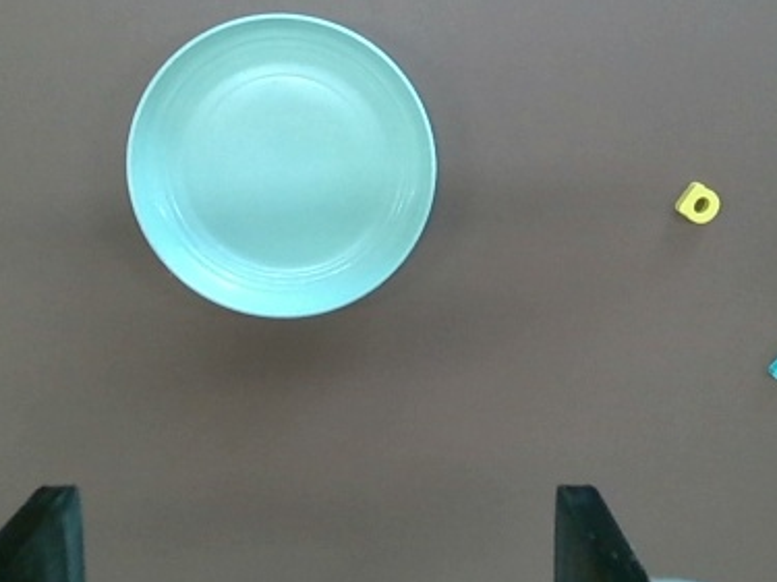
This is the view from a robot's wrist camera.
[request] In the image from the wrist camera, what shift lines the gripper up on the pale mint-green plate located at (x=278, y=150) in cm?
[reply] 5.1 centimeters to the left, then 6.2 centimeters up
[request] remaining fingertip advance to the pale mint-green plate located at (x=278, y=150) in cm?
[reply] roughly 37.4 centimeters
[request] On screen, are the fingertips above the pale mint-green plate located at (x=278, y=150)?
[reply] no
